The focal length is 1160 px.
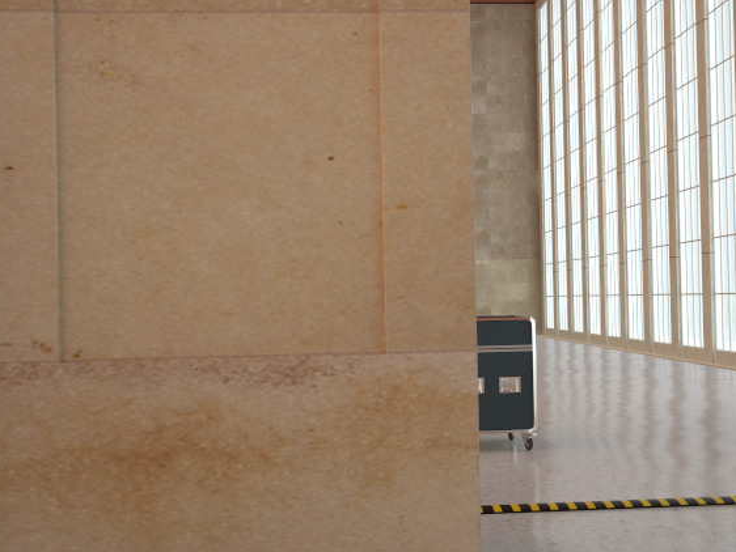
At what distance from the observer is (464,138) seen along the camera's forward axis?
7.02 metres

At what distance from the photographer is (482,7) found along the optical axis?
61167mm

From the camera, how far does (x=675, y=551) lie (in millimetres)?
7856

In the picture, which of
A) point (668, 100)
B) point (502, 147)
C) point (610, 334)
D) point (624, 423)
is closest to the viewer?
point (624, 423)

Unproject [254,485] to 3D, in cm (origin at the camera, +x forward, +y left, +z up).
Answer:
(693, 67, -125)

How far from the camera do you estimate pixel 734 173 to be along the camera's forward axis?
32.4 m

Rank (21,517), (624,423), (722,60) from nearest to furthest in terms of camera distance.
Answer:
(21,517) < (624,423) < (722,60)

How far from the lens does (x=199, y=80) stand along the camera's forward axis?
275 inches

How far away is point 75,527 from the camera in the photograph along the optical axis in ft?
22.6

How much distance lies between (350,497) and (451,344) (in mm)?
1099

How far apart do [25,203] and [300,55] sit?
6.04 ft

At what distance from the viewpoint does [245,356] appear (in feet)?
22.9

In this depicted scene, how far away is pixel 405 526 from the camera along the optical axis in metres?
6.96

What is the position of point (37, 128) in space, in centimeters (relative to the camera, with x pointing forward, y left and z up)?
(692, 194, 86)

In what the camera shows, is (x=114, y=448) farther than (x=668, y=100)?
No

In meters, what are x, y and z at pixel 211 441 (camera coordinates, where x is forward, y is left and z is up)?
(6.92, 0.93, -0.98)

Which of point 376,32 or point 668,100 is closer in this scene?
point 376,32

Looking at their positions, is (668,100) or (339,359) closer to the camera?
(339,359)

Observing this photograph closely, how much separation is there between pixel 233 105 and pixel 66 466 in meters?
2.35

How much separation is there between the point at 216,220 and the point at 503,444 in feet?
25.2

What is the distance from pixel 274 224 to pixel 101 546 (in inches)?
84.7

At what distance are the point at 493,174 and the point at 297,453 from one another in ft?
181

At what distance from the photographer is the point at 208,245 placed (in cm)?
698
